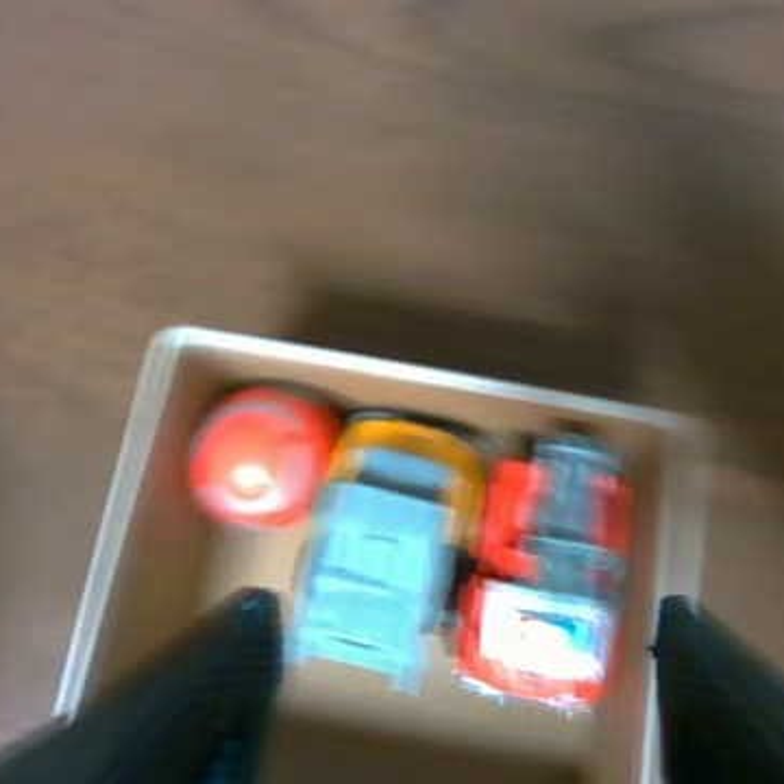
Query: Self-check: in my camera frame, up or down to aim at the container at (360, 730)? Reply in plain English.
Result: Down, in the camera frame.
Query: Need to know: does aligning with the container at (360, 730) require a leftward move of the jaws? (yes/no)
Result: yes
Query: Robot self-check: advance 80 mm in gripper direction; still short of the container at (360, 730)? (yes/no)
Result: yes
